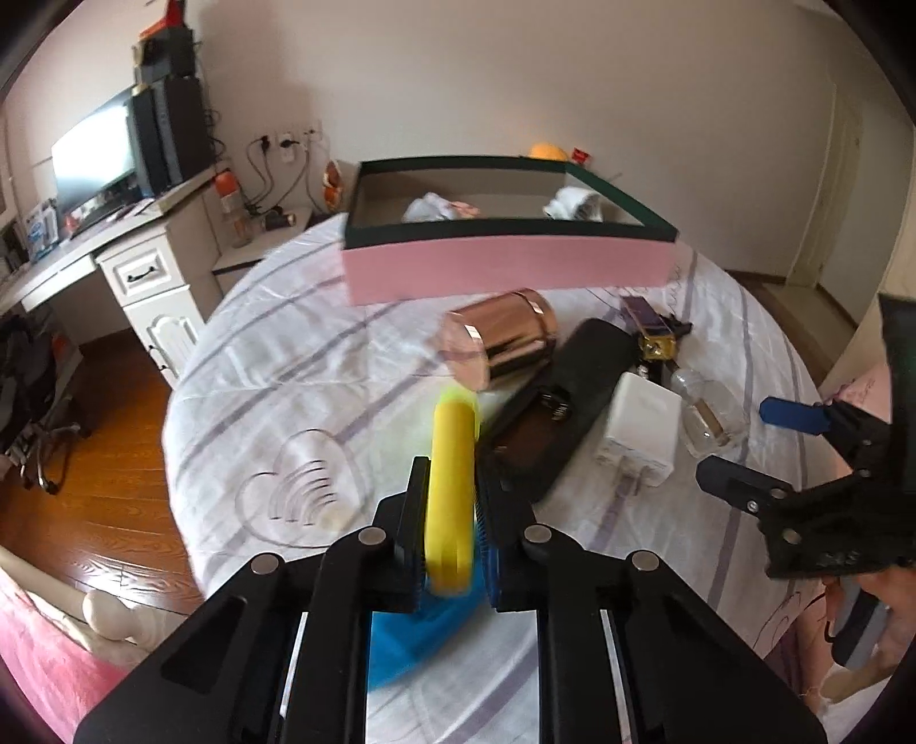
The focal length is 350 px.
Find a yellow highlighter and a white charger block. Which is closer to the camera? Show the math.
Yellow highlighter: at (450, 499), depth ≈ 9.3 cm
White charger block: at (644, 419), depth ≈ 15.3 cm
Compare the depths: 9.3 < 15.3
Closer: yellow highlighter
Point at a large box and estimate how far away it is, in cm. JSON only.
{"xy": [507, 249], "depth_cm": 23.5}
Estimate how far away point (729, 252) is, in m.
1.66
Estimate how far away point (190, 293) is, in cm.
77.7
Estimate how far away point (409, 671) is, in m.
0.09
